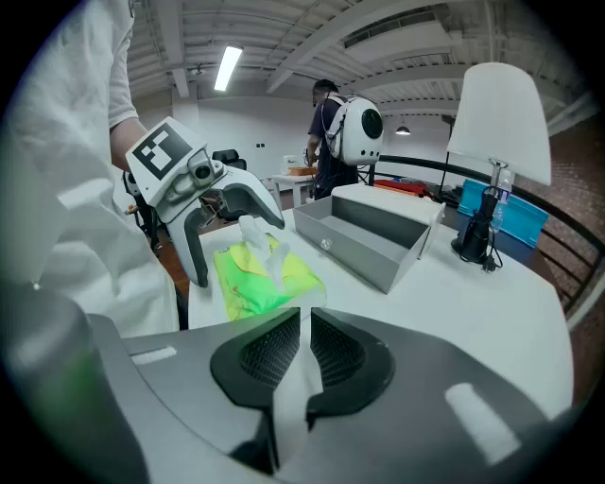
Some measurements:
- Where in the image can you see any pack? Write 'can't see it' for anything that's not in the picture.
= (255, 280)
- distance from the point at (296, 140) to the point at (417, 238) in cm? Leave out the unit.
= 390.6
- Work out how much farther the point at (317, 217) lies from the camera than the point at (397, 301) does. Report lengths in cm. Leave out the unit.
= 20.3
